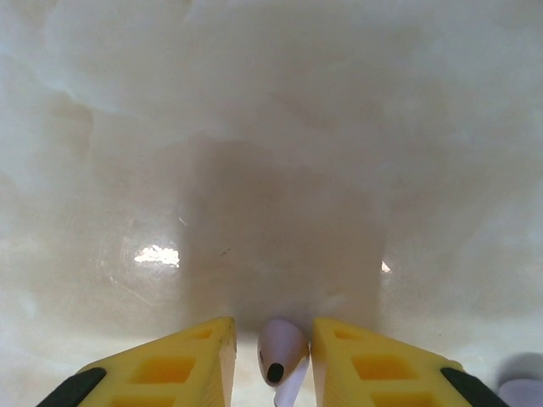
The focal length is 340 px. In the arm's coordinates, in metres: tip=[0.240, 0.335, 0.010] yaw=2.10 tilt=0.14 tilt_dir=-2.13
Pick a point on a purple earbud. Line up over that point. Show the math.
Purple earbud: pixel (281, 349)
Where the gripper would land: (273, 333)
Error right in the image ≈ 0.002 m
Error up in the image ≈ 0.000 m
Image right, in the arm's axes = (cos(yaw), sin(yaw)) = (cos(2.10), sin(2.10)) = (-0.505, 0.863)
Image up, in the arm's axes = (-sin(yaw), cos(yaw)) = (-0.863, -0.505)
Move = error right × image right + error up × image up = 0.002 × (-0.505, 0.863) + 0.000 × (-0.863, -0.505) = (-0.001, 0.002) m
Target = tip + move = (0.240, 0.335) + (-0.001, 0.002) = (0.239, 0.337) m
Distance to move = √((-0.001)² + 0.002²) = 0.002 m
Lined up to begin with (within 0.02 m)? 0.002 < 0.02, so yes
